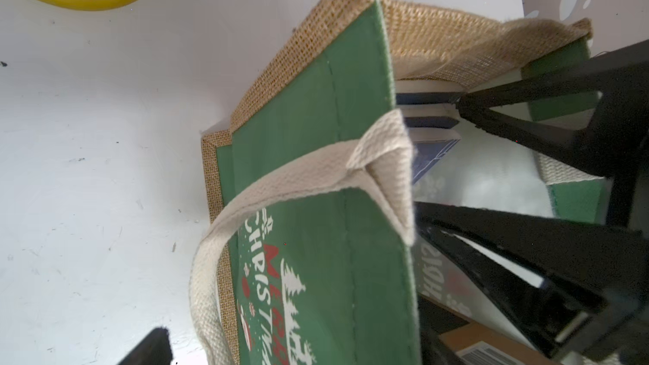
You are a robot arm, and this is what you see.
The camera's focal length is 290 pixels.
Estimate the distance from the fingertips to the white handle strap. 59 millimetres
